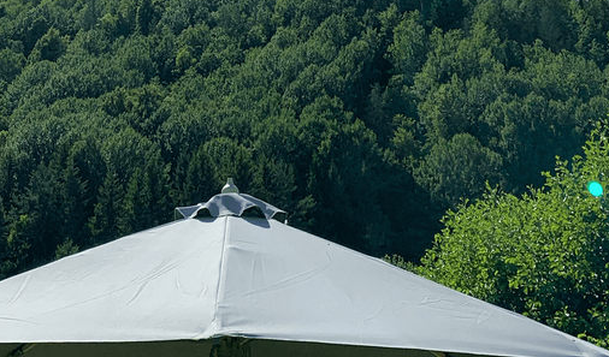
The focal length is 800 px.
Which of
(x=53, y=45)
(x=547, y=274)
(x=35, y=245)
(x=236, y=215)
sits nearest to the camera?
(x=236, y=215)

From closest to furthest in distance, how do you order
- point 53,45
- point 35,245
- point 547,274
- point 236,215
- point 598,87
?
1. point 236,215
2. point 547,274
3. point 35,245
4. point 598,87
5. point 53,45

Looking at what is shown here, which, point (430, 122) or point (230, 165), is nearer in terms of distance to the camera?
point (230, 165)

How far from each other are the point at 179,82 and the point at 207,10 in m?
8.64

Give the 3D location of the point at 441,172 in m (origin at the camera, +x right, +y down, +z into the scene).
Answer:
(6.28, -0.27, 37.90)

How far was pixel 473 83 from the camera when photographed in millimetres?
41430

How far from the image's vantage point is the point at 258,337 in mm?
2155

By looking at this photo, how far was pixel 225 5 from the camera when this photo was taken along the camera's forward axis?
53.1 metres

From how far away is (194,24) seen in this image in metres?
52.6

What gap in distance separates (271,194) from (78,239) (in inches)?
338

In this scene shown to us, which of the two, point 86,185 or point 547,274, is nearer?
point 547,274

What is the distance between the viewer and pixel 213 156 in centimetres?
3589

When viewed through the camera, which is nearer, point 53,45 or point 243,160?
point 243,160

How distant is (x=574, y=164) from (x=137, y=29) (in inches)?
1876

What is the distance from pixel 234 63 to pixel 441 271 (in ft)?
138

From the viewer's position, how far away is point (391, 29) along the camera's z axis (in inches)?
1989

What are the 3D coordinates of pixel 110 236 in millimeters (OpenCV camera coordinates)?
(-8099, 2407, 32909)

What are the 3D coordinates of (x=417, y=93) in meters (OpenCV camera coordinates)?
(6.13, -4.69, 44.92)

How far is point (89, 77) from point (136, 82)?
2.73 m

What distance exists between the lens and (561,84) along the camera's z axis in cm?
4027

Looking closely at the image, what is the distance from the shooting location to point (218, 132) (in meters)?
38.7

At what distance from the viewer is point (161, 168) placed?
35.0m

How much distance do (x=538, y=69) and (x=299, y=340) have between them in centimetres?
4157
